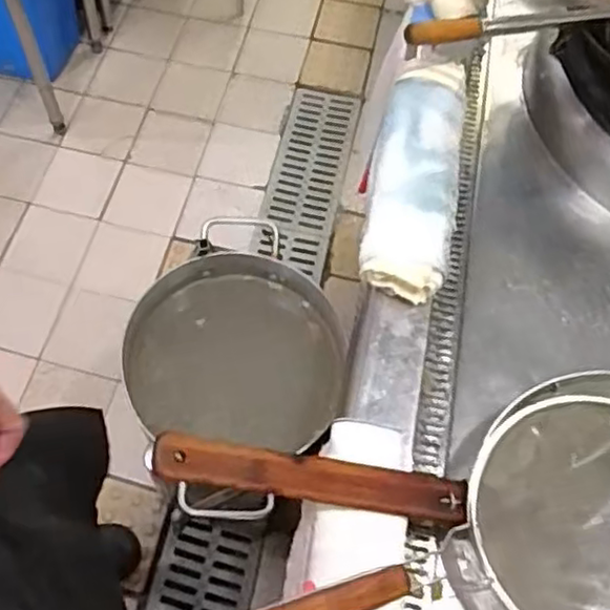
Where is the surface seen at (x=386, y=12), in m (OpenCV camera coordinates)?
(0.251, -0.928, 2.086)

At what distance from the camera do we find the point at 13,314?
158.0cm

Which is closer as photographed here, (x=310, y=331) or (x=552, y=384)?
(x=552, y=384)

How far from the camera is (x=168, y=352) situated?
3.302ft

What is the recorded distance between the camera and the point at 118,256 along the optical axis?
1.68 metres

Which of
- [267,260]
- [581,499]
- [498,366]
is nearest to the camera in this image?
[581,499]

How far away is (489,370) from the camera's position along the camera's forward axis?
0.89 m

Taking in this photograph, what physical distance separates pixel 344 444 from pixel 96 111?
4.890 ft

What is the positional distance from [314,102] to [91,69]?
678 millimetres

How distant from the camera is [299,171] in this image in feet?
6.02

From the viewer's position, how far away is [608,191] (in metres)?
1.05

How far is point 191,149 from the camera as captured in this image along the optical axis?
1.84 meters

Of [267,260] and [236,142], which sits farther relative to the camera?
[236,142]

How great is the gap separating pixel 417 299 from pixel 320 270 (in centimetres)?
90.1

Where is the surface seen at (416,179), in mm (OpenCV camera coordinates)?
(132, -160, 847)

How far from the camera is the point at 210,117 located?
6.157 feet

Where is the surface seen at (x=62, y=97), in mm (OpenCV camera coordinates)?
(-706, -607, 1839)

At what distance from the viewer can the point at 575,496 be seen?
74.8cm

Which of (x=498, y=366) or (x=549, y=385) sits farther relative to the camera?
(x=498, y=366)

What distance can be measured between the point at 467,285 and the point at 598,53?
0.37m

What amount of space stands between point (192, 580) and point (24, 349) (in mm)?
628

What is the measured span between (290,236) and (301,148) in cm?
28.7

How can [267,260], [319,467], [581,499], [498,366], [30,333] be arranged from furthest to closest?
[30,333] → [267,260] → [498,366] → [581,499] → [319,467]
